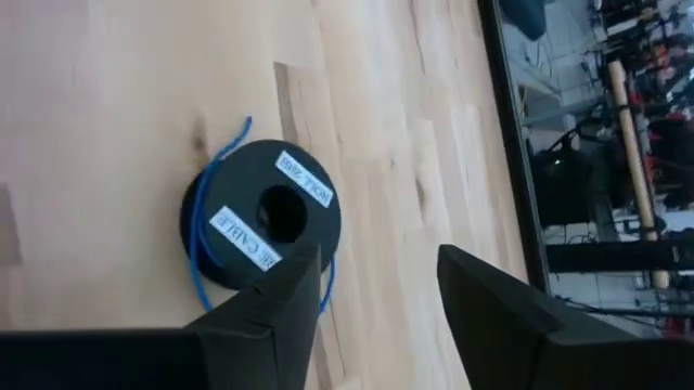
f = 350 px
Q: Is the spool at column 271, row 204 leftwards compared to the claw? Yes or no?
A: yes
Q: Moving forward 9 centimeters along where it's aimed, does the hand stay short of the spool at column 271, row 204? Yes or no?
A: no
